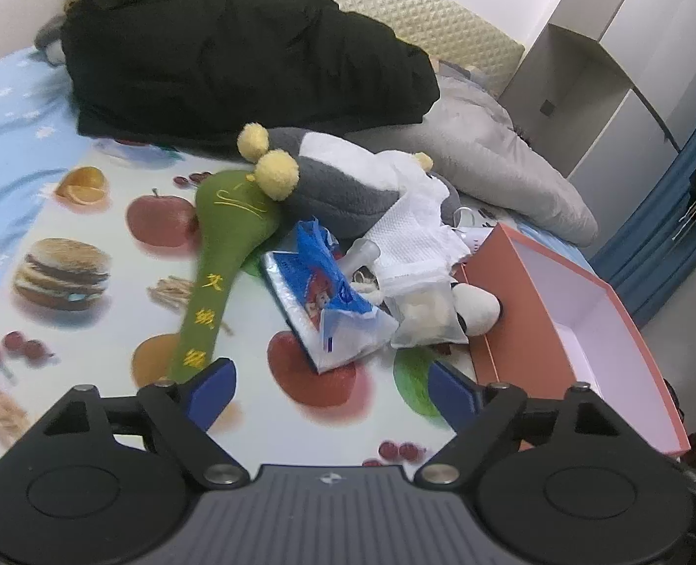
Does the camera see the long green plush located at (221, 266) at a greater distance than the white cabinet located at (604, 69)? True or false?
=> False
How far is point (208, 236) from the grey quilt located at (491, 153)? Answer in a sentence.
=> Taking depth into account, point (208, 236) and the grey quilt located at (491, 153) are 64.6cm apart.
Does the gap between the lens and the open pink box located at (574, 305) exceed 30cm? True or false?
=> True
The fruit-print sheet located at (88, 276) — depth? Answer in a sentence.
=> The camera's distance to the fruit-print sheet located at (88, 276) comes out to 27.3cm.
Determine whether the grey quilt located at (491, 153) or the black jacket located at (236, 55) is closer to the camera. Answer in a sentence.
=> Between the black jacket located at (236, 55) and the grey quilt located at (491, 153), the nearer to the camera turns out to be the black jacket.
how far apart the black jacket located at (236, 55) and the fruit-print sheet located at (88, 276)
Answer in a sentence.
=> The real-world distance between the black jacket located at (236, 55) and the fruit-print sheet located at (88, 276) is approximately 37.6cm.
From where the camera sits, does point (366, 140) lie nearer than point (488, 5)? True or false?
=> True
please estimate depth for point (542, 30)
Answer in a sentence.
=> From the lens, point (542, 30) is about 150.2cm away.
